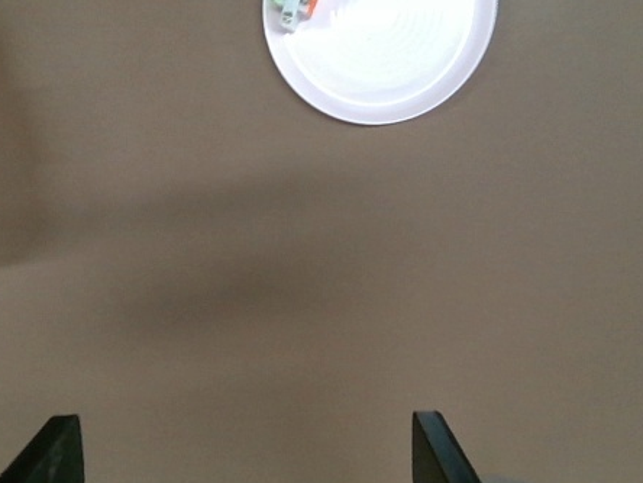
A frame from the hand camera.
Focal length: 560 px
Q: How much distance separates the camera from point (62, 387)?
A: 57.1 cm
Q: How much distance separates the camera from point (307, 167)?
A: 49.9 cm
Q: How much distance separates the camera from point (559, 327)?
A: 52.9 cm
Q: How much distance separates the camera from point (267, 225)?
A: 51.5 cm
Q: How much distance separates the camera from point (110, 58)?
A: 48.0 cm
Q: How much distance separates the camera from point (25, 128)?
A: 49.9 cm
